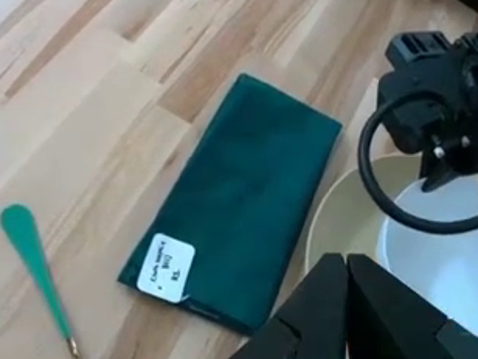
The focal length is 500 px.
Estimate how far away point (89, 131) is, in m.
0.434
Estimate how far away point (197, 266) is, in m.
0.407
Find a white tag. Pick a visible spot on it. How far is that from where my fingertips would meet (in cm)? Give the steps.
Where the fingertips would meet: at (354, 280), depth ≈ 11.0 cm
White tag: at (168, 260), depth ≈ 39.7 cm
Forward = object depth - fingertip depth = 39.7 - 11.0 = 28.7 cm
Right of the fingertips ≈ -12.0 cm
Down from the fingertips ≈ 3.4 cm
Distance = √(forward² + right² + down²) = √(28.7² + (-12.0)² + 3.4²) = 31.3 cm
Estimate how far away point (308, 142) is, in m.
0.495
